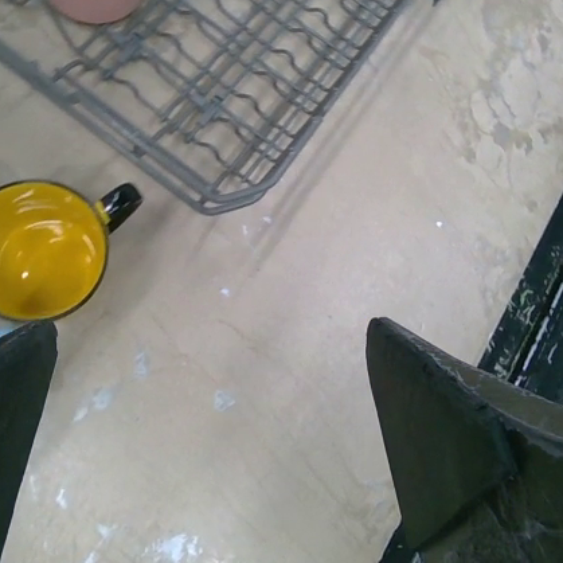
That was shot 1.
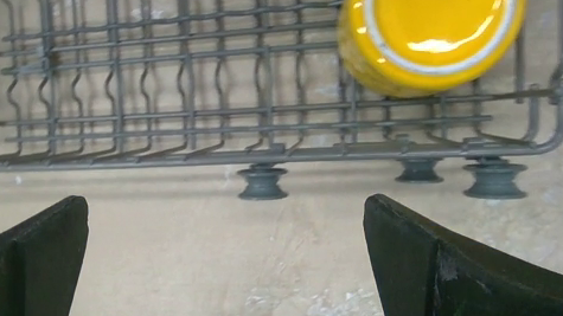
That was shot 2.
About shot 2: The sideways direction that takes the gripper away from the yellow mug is left.
